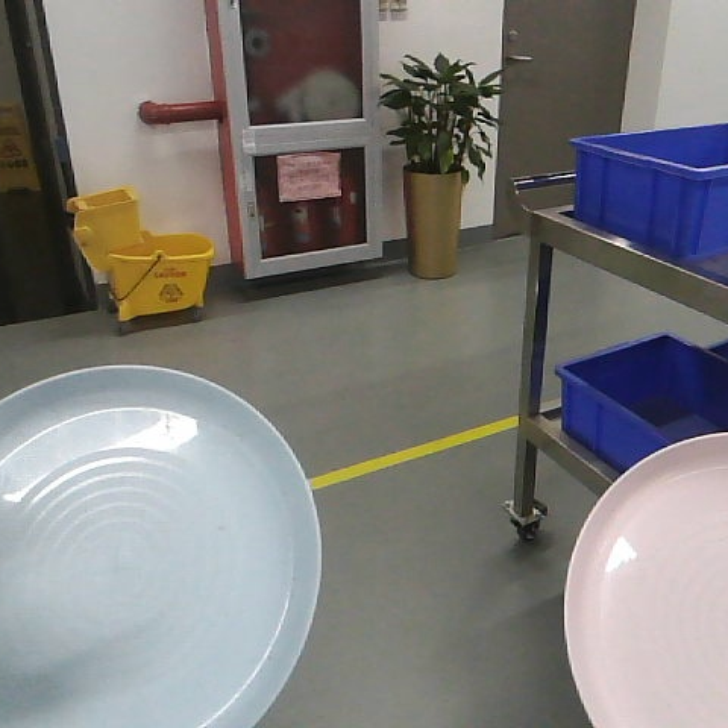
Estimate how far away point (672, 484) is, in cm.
39.4
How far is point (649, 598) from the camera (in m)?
0.372
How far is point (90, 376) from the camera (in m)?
0.355
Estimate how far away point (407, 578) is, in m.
1.850
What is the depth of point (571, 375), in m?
1.668
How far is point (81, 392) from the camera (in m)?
0.360
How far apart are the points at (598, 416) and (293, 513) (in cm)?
133.5
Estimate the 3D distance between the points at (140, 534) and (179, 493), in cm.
2.5
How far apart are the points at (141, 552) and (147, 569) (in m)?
0.008
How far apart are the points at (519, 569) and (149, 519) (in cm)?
161.9
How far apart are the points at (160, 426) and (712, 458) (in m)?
0.283
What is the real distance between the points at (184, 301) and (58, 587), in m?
2.911
